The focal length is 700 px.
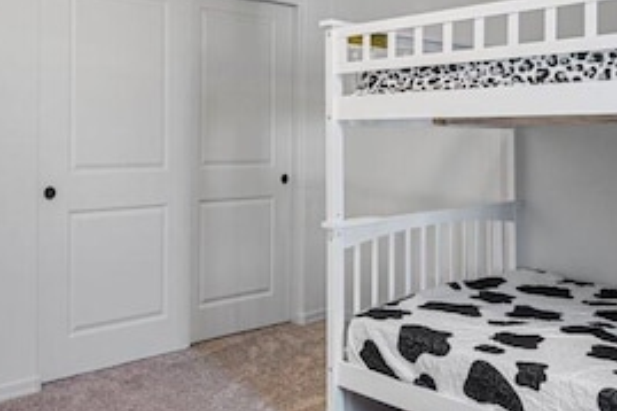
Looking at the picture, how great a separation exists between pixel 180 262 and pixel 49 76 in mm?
1183

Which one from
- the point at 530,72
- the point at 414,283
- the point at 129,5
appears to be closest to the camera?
the point at 530,72

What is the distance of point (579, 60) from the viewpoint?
6.95 feet

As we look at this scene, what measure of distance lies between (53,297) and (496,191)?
2206mm

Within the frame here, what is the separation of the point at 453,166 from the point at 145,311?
1.75 meters

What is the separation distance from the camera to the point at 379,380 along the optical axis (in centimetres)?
251

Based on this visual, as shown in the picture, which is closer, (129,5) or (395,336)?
(395,336)

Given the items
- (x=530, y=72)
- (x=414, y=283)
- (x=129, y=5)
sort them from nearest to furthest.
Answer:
1. (x=530, y=72)
2. (x=129, y=5)
3. (x=414, y=283)

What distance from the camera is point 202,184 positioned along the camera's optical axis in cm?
370

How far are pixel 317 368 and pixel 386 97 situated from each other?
152 centimetres

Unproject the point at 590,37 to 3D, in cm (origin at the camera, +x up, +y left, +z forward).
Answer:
(47, -76, 206)

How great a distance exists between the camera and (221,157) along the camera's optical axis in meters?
3.78

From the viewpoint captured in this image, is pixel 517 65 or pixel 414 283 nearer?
pixel 517 65

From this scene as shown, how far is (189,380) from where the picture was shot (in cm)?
320

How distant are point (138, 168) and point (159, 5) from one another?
833mm

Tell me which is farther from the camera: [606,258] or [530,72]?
[606,258]

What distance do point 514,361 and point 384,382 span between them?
0.48 meters

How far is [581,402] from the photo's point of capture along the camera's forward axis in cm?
205

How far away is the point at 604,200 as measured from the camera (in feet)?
10.9

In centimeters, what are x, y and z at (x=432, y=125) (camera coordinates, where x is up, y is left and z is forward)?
(41, -59, 357)

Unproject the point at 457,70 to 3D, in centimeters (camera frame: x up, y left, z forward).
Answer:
(45, -47, 235)

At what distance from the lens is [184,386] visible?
3.12 metres

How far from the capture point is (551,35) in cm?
213
